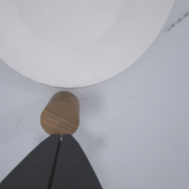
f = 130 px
From the tips of the fingers, how far is it to the drill bit at (188,13)? A rough figure will do. About 20 centimetres.
how far r the fingers from the cylinder at (61,114)
A rough figure will do. About 6 centimetres.
